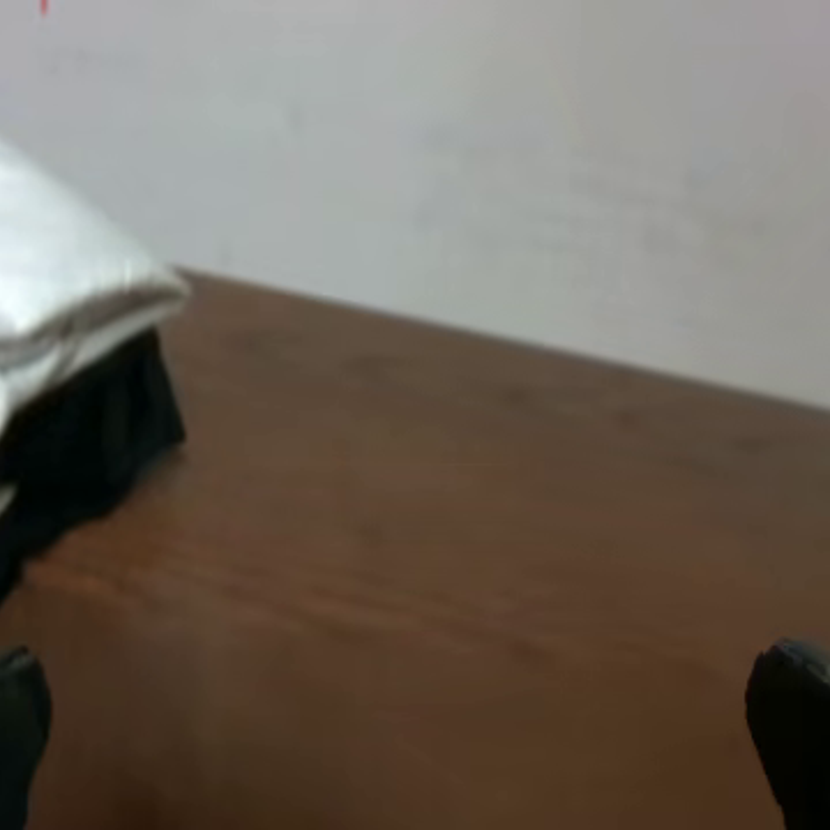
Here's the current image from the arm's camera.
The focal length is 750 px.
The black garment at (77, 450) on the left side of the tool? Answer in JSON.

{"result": true}

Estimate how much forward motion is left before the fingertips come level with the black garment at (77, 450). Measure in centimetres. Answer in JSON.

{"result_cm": 20}

